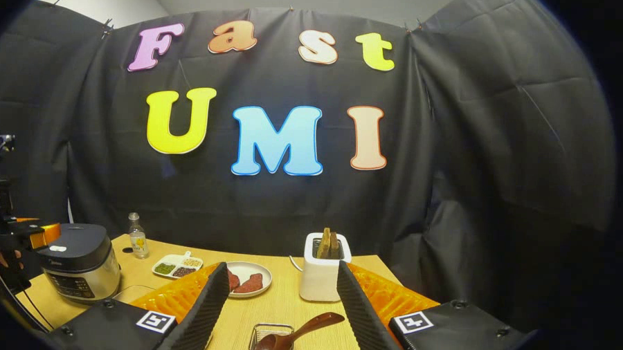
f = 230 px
The spot at [399, 48] has a depth from the camera of 0.974 metres.
The spot at [269, 36] appears at a camera distance of 0.842 metres.
The spot at [417, 306] appears at a camera distance of 0.081 metres.
The z-distance from the camera to the spot at [236, 28] is 0.815 metres.
The vector from the spot at [181, 143] to the spot at [417, 306] has a length of 0.945 metres.
The distance between the camera and the spot at [113, 164] comes out to 0.725 metres.
The distance from the spot at [157, 203] to the spot at [113, 164] is 0.319 metres.
